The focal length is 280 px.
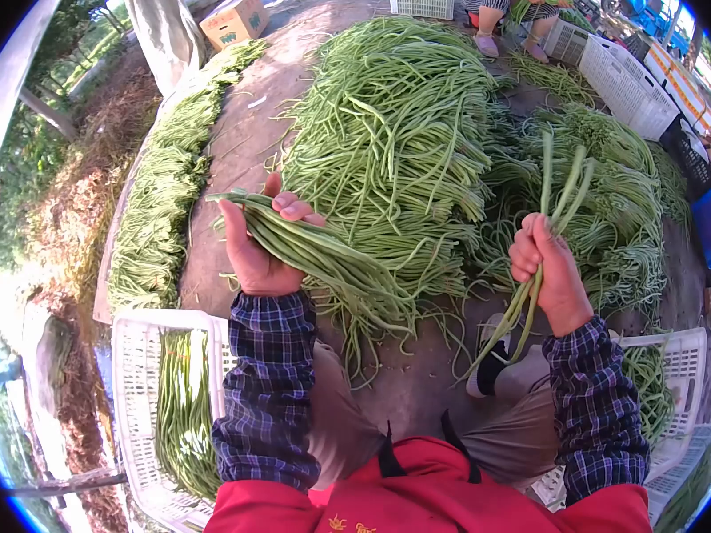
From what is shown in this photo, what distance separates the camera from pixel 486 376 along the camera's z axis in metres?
0.588

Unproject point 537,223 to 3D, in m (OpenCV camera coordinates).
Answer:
(0.195, -0.046, 0.245)

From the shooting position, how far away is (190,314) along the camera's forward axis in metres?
0.791

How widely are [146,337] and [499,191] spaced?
126.1 centimetres

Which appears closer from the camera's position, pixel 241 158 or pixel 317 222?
pixel 317 222

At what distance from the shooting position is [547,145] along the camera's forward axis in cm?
71.0

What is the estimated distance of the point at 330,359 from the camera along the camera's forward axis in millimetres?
355

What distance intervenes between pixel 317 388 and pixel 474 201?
1.798 ft

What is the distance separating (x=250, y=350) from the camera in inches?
10.20

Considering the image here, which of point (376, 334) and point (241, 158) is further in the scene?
point (241, 158)

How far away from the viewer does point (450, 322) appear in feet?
2.373

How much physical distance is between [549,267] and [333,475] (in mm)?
416

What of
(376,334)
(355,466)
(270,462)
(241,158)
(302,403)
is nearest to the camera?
(270,462)

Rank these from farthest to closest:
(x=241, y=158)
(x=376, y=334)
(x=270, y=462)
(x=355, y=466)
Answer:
1. (x=241, y=158)
2. (x=376, y=334)
3. (x=355, y=466)
4. (x=270, y=462)

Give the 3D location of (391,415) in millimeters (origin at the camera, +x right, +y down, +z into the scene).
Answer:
(100, 416, 683)

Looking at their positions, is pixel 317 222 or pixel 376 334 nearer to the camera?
pixel 317 222

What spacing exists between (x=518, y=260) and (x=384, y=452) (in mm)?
345

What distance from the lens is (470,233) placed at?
670 millimetres

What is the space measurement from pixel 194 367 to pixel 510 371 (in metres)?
0.776

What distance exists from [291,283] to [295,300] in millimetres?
18

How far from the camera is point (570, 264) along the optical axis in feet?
0.753

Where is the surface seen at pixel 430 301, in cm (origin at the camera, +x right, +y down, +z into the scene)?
(20.8, 9.6, 73.8)

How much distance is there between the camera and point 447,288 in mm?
714
